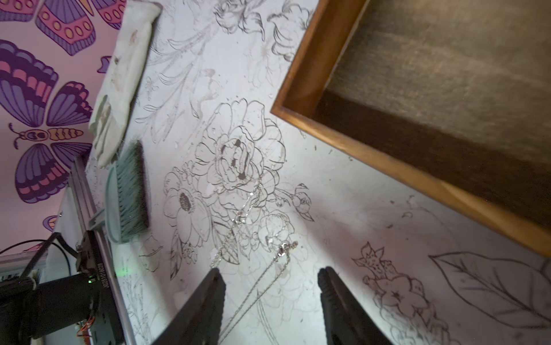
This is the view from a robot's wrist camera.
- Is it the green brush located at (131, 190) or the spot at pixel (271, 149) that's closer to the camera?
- the spot at pixel (271, 149)
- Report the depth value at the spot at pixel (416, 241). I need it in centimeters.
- 10.1 centimeters
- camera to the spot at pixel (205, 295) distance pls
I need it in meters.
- 0.075 meters
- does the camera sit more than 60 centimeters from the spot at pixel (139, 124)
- no
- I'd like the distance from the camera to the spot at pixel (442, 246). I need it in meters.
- 0.096 meters
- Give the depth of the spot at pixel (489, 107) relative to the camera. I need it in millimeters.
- 88 millimeters
